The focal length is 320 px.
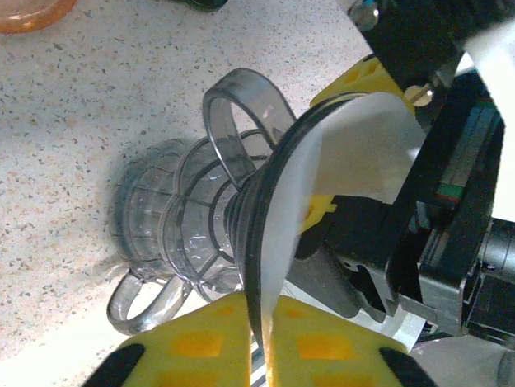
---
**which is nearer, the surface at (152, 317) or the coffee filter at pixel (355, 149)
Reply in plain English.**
Looking at the surface at (152, 317) and the coffee filter at pixel (355, 149), the camera sits closer to the coffee filter at pixel (355, 149).

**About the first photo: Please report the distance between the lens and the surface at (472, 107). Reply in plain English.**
The camera is separated from the surface at (472, 107) by 9.8 cm.

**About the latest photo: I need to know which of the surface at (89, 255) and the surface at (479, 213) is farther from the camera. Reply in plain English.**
From the camera's viewpoint, the farther of the surface at (89, 255) and the surface at (479, 213) is the surface at (89, 255).

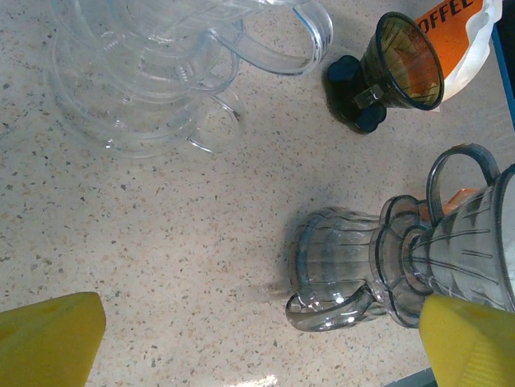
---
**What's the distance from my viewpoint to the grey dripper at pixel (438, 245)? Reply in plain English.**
The camera sees the grey dripper at pixel (438, 245) at a depth of 18.8 cm.

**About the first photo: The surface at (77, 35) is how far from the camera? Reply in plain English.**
The range from the camera to the surface at (77, 35) is 21.2 cm.

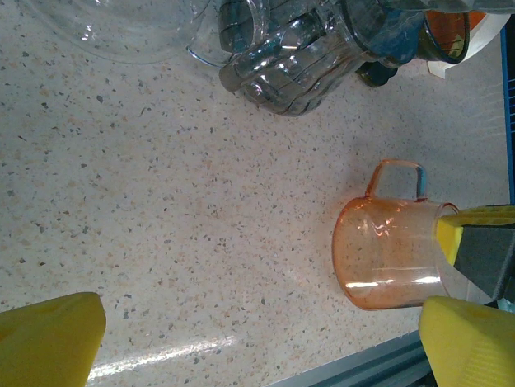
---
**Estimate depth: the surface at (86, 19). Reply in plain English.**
The surface at (86, 19) is at a depth of 18.1 cm.

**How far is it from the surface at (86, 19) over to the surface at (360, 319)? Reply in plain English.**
The surface at (360, 319) lies at a distance from the surface at (86, 19) of about 32.6 cm.

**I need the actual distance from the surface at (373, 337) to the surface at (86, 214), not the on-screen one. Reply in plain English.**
The actual distance between the surface at (373, 337) and the surface at (86, 214) is close to 29.2 cm.

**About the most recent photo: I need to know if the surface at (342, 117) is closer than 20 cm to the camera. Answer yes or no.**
No

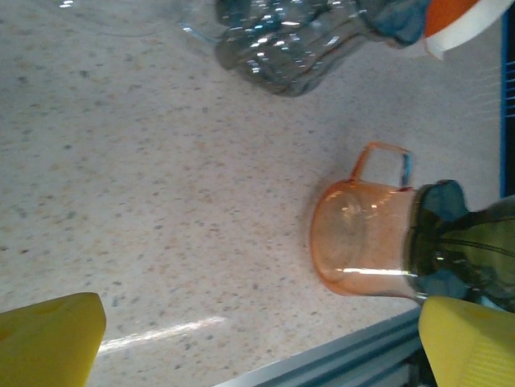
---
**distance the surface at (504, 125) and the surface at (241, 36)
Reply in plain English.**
Measured point to point, the surface at (504, 125) and the surface at (241, 36) are 68.9 cm apart.

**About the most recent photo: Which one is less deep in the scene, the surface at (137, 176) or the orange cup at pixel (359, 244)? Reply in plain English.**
Between the surface at (137, 176) and the orange cup at pixel (359, 244), the lens is nearest to the surface at (137, 176).

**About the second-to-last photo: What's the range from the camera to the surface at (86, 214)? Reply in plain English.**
Relative to the camera, the surface at (86, 214) sits at a depth of 17.4 cm.

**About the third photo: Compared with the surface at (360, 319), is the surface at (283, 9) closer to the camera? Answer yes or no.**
Yes

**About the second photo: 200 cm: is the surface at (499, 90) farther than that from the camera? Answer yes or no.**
No

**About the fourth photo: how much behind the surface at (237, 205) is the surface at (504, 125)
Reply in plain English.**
How much farther the surface at (504, 125) is than the surface at (237, 205) from the camera: 40.9 cm.

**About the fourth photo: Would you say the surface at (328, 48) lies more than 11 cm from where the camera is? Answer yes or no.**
Yes

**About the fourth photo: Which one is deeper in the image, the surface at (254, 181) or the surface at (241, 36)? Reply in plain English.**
Of the surface at (241, 36) and the surface at (254, 181), the one with the larger depth is the surface at (254, 181).

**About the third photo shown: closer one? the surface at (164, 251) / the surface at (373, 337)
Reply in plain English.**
Depth-wise, of the surface at (164, 251) and the surface at (373, 337), the nearer is the surface at (164, 251).

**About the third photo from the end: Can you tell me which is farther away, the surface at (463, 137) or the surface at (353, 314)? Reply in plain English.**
When the surface at (463, 137) and the surface at (353, 314) are compared by camera distance, the farther is the surface at (463, 137).

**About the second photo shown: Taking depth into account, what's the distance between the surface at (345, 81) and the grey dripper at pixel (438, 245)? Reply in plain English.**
The surface at (345, 81) and the grey dripper at pixel (438, 245) sit about 23.4 cm from each other.

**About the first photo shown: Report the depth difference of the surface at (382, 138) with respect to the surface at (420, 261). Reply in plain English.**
The depth of the surface at (382, 138) minus the depth of the surface at (420, 261) comes out to 2.4 cm.

